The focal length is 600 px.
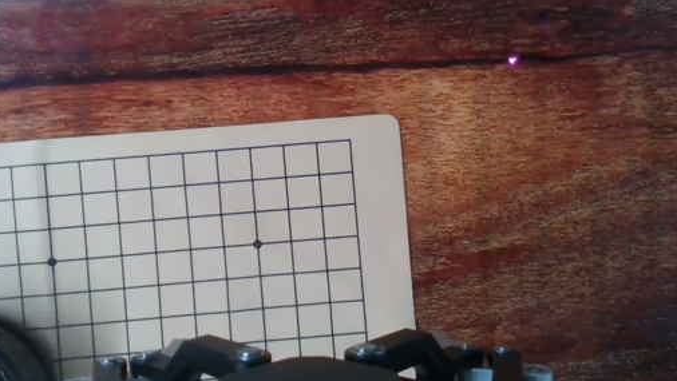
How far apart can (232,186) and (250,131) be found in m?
0.041

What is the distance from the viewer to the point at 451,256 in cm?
43.2

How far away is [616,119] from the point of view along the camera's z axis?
1.430 feet

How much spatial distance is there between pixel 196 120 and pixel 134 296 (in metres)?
0.129

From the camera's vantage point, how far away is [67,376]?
0.419 meters

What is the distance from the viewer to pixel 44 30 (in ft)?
1.352

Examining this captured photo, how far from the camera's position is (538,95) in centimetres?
43.2

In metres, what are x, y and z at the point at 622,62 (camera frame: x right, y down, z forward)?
(0.201, -0.091, 0.435)

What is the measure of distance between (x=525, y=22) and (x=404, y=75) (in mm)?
93

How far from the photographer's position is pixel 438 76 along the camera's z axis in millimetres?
428

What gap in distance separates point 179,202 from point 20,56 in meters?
0.149

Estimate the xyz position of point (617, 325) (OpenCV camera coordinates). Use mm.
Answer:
(197, 95, 440)

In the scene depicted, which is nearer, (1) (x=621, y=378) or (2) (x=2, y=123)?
(2) (x=2, y=123)

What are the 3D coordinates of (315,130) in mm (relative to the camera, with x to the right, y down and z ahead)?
(-17, -42, 424)

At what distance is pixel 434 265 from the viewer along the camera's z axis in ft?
1.417

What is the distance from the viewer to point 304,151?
42.4cm

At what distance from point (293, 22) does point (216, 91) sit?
7.3 cm

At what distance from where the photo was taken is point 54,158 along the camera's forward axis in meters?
0.414

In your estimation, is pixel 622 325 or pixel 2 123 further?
pixel 622 325

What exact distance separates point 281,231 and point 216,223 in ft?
0.152
